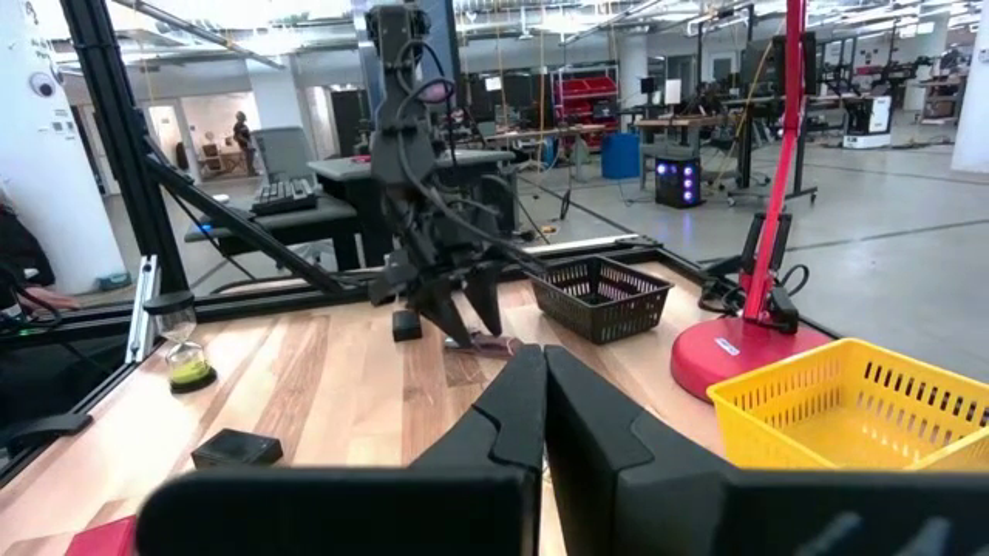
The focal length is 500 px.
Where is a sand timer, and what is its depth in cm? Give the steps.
Pixel: (170, 308)
Edges: (166, 293), (197, 389)
Apparent size = √((197 - 166)² + (389 - 293)²) = 101 px
Actual size ≈ 10.6 cm
Depth = focal length × actual size / apparent size = 500 × 10.6 / 101 = 52.5 cm
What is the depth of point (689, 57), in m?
4.575
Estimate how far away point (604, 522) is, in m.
0.064
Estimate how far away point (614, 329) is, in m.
0.561
